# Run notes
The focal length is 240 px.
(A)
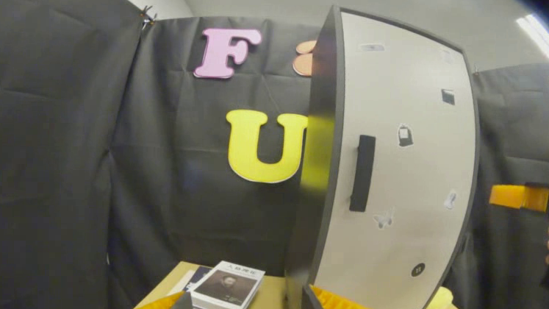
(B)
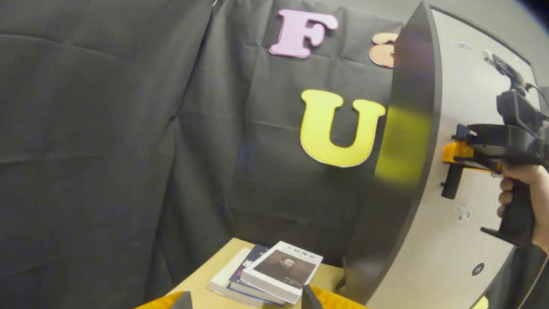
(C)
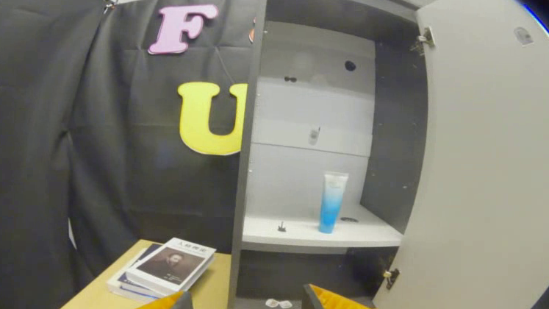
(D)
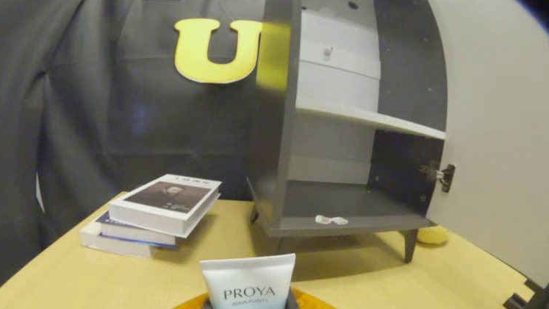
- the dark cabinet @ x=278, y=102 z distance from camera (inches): 14.5
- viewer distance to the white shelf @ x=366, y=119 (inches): 14.2
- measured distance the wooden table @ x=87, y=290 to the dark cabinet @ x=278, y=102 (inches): 19.3
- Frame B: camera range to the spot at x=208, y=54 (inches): 39.3
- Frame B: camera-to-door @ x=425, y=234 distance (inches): 14.6
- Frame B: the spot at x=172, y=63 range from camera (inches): 34.4
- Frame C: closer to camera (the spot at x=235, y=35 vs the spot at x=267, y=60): spot at x=267, y=60
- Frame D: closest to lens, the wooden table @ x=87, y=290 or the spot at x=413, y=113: wooden table @ x=87, y=290
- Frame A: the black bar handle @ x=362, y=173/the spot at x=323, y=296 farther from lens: black bar handle @ x=362, y=173
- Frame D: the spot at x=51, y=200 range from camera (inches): 22.9
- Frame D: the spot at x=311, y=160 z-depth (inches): 25.3
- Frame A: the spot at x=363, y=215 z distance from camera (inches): 16.6
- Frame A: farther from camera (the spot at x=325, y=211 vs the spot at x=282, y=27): spot at x=282, y=27
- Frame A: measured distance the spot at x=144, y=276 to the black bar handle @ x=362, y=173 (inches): 41.9
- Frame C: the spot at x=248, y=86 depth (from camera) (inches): 14.9
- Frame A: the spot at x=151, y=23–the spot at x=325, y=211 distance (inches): 54.5
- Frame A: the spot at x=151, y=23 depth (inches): 39.8
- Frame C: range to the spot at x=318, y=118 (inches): 28.2
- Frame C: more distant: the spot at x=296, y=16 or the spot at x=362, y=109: spot at x=362, y=109
